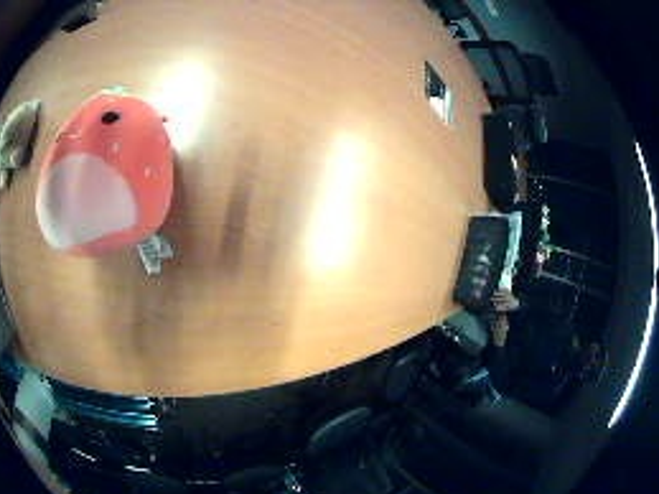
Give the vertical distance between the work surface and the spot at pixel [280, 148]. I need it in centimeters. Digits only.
0.0

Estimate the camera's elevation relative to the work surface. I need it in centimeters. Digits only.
21.5

